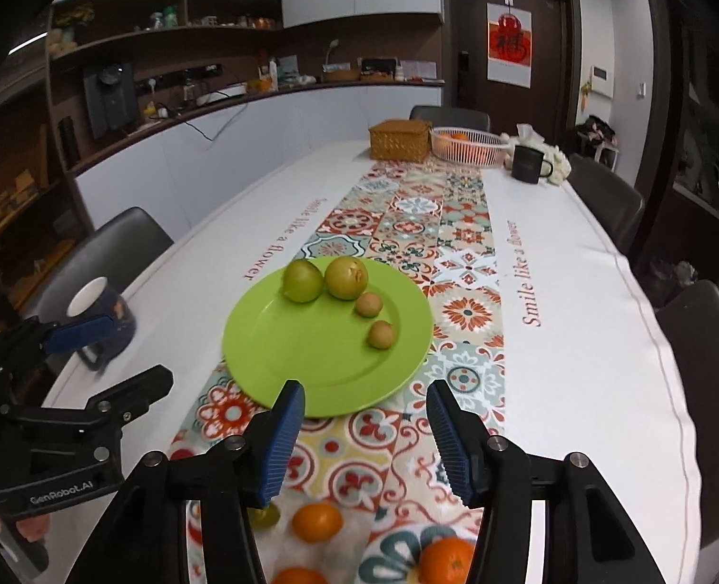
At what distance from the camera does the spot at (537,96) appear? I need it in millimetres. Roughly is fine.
Estimated at 1481 mm.
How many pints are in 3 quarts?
6 pints
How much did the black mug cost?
Can't tell from the photo.
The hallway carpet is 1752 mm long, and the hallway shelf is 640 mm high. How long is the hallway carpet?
1752 mm
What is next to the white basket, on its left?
A brown woven box.
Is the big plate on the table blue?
No, it's green.
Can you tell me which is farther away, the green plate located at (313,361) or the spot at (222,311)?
It's the spot at (222,311).
